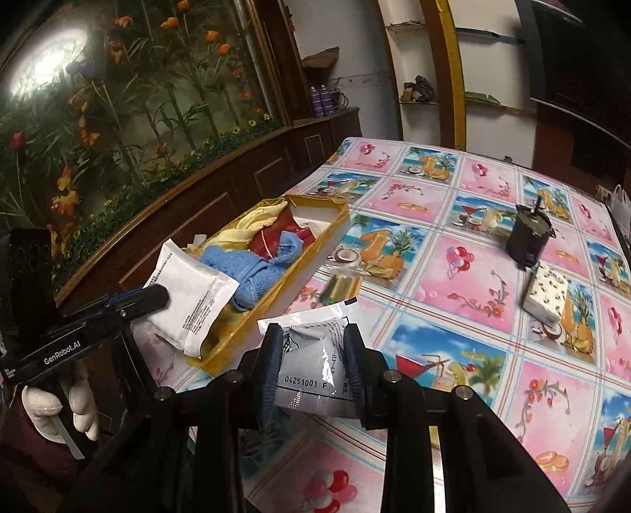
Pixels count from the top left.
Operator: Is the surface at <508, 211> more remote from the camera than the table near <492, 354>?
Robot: Yes
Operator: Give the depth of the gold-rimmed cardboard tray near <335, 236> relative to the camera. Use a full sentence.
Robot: In this image, the depth of the gold-rimmed cardboard tray near <335, 236> is roughly 32.9 cm.
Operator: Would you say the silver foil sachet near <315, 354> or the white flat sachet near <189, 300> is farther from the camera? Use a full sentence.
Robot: When the silver foil sachet near <315, 354> and the white flat sachet near <189, 300> are compared by camera distance, the farther is the white flat sachet.
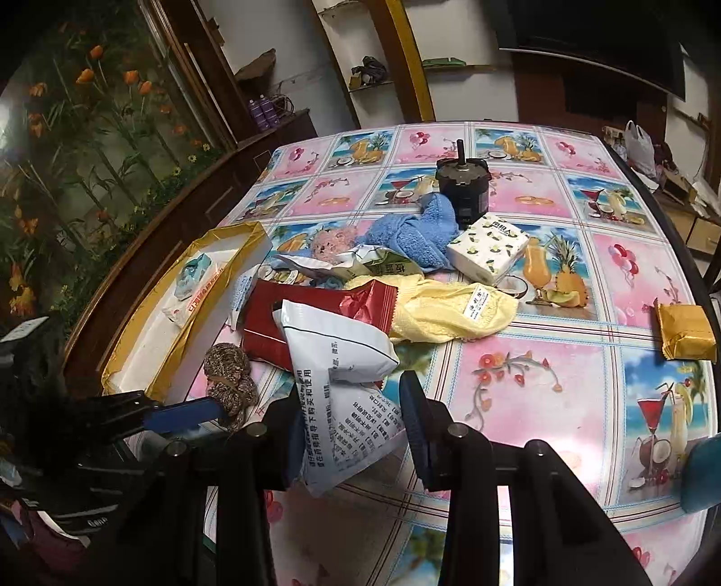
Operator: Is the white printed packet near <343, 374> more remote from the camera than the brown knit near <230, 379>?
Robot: No
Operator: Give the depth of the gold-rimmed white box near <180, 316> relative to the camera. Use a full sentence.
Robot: In this image, the depth of the gold-rimmed white box near <180, 316> is roughly 28.8 cm.
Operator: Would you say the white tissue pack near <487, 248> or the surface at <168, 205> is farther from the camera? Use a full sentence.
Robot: When the white tissue pack near <487, 248> and the surface at <168, 205> are compared by camera distance, the farther is the surface at <168, 205>.
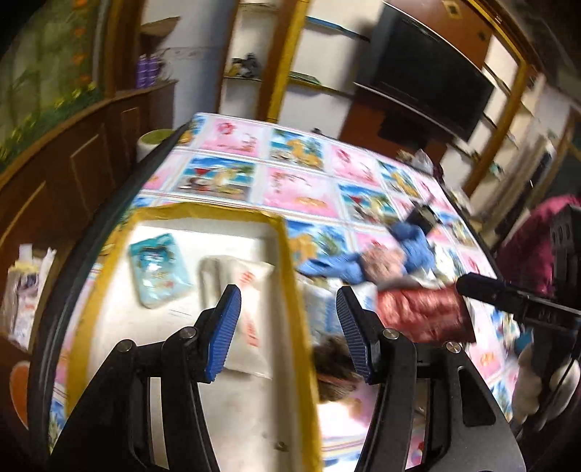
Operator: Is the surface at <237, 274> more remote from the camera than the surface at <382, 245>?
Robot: No
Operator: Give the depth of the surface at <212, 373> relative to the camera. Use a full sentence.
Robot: In this image, the depth of the surface at <212, 373> is roughly 6.7 cm.
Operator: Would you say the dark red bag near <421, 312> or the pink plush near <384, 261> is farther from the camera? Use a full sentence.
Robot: When the dark red bag near <421, 312> and the pink plush near <384, 261> are compared by camera distance, the farther is the pink plush.
